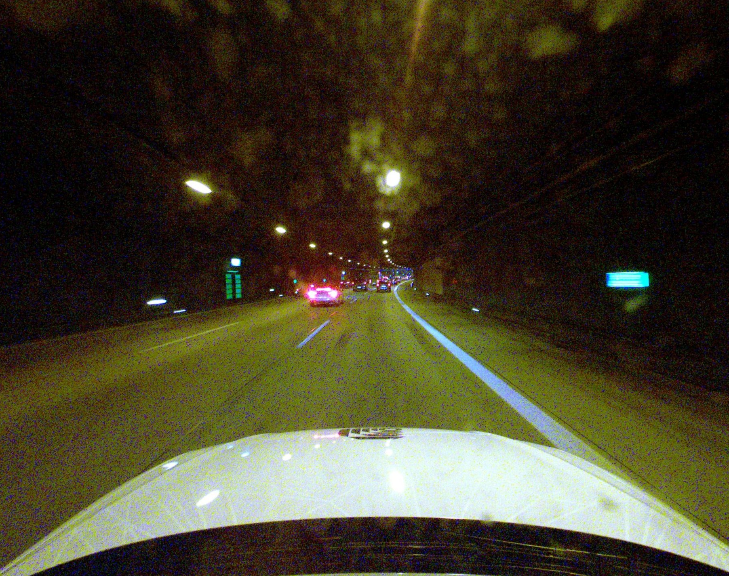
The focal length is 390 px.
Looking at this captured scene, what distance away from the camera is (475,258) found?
70.3ft

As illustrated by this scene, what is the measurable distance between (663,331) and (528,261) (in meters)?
6.63

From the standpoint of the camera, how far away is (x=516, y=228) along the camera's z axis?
1489cm

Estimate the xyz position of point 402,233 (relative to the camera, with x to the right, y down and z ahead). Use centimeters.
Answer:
(300, -429, 3114)

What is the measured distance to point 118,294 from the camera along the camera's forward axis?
16310 mm

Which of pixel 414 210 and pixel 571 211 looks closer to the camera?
pixel 571 211

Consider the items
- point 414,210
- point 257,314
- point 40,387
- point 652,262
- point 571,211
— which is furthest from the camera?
point 414,210

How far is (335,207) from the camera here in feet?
62.0

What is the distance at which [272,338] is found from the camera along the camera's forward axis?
10.6 metres

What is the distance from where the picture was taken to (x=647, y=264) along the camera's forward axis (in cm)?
780

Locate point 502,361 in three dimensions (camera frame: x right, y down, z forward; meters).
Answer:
(2.53, 1.33, 7.19)

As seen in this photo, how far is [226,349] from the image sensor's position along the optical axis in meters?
8.93

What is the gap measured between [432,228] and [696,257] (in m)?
22.5

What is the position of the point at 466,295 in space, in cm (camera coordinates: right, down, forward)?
(625, 47, 2417)

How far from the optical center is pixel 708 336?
6524mm

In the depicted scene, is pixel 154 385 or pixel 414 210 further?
pixel 414 210

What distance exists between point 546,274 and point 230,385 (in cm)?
1041

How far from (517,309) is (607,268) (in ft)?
20.2

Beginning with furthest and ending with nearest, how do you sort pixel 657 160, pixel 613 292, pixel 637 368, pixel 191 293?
pixel 191 293 → pixel 613 292 → pixel 657 160 → pixel 637 368

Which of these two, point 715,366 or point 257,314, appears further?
point 257,314

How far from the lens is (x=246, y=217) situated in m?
20.2

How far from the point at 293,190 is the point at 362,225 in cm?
1041

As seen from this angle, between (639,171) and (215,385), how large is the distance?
887 cm
